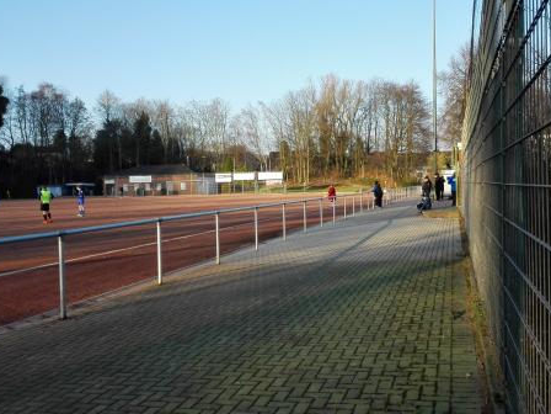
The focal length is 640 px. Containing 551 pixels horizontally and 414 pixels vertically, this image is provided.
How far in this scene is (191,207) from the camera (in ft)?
143

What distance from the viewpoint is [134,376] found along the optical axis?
4.92 metres

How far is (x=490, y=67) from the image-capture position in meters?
4.71

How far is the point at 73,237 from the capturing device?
19.4 meters

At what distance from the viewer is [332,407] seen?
13.3 ft

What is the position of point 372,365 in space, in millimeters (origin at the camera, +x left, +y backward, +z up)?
(-754, -4949, -1234)

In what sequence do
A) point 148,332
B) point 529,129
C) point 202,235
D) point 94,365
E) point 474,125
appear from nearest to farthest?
point 529,129 → point 94,365 → point 148,332 → point 474,125 → point 202,235

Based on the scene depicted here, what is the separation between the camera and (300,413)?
13.1ft

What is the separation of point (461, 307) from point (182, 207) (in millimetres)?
38099

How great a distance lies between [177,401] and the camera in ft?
14.2

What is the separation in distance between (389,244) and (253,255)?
3164mm

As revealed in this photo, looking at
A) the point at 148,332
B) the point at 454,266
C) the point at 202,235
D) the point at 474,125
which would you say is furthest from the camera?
the point at 202,235

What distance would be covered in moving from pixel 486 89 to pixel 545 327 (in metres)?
3.42

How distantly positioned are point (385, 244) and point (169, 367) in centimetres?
958

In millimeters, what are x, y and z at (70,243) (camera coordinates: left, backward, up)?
(5517, -17324, -979)

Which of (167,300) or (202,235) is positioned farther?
(202,235)

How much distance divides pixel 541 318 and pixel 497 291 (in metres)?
2.12

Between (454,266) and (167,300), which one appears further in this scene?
(454,266)

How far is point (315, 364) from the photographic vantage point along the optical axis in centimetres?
506

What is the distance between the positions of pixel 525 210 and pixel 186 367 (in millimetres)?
3230

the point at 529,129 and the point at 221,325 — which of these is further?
the point at 221,325

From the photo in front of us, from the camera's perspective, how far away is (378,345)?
18.2 feet

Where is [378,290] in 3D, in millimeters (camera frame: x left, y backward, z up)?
(-1341, -8269, -1084)
